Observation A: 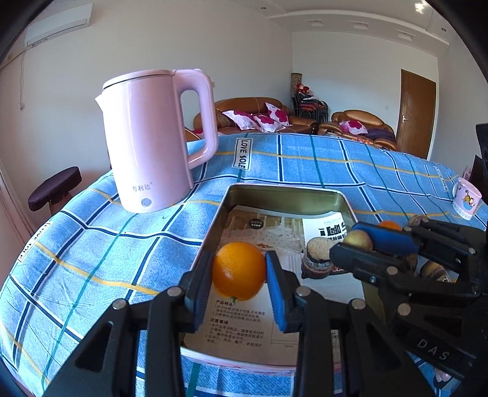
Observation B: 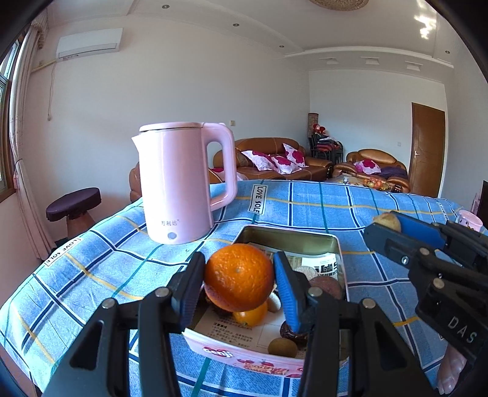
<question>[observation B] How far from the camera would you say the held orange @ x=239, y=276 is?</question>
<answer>10.3 cm</answer>
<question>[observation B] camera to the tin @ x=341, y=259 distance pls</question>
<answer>21.5 cm</answer>
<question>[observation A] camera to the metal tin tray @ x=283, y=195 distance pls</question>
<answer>23.9 cm</answer>
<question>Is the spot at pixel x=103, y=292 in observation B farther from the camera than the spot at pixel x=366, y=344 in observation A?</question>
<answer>Yes</answer>
